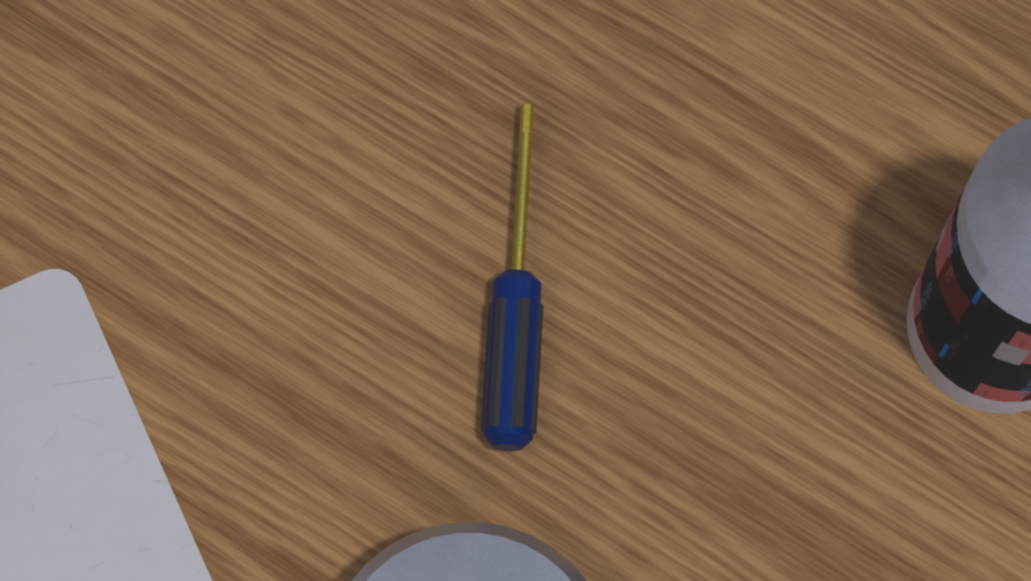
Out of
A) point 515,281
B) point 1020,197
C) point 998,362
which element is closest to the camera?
point 1020,197

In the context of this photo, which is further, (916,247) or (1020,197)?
(916,247)

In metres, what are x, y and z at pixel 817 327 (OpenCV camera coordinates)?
(0.094, 0.012, 0.729)

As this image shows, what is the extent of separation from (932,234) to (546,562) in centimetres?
16.8

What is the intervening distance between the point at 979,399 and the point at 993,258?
0.346 feet

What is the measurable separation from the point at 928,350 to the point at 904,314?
2.5 cm

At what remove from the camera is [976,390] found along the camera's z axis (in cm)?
70.2

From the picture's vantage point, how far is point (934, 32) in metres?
0.756

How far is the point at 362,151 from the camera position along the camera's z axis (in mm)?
748

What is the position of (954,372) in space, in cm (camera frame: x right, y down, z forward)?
(13.2, 2.5, 69.9)

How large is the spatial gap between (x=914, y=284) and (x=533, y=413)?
5.03 inches

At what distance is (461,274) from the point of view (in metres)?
0.736

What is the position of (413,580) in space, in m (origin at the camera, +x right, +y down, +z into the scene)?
(-0.029, 0.084, 0.673)

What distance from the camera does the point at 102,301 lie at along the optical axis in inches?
28.94

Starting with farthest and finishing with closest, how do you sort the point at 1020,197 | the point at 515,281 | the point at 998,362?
the point at 515,281, the point at 998,362, the point at 1020,197

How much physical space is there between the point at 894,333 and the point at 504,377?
0.405 feet

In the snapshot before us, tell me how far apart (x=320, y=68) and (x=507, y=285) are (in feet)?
0.329

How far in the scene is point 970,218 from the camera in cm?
61.9

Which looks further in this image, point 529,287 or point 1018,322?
point 529,287

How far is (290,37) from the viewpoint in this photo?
75.9cm

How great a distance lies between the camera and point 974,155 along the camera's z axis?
74.4cm

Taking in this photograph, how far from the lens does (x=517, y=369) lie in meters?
0.710
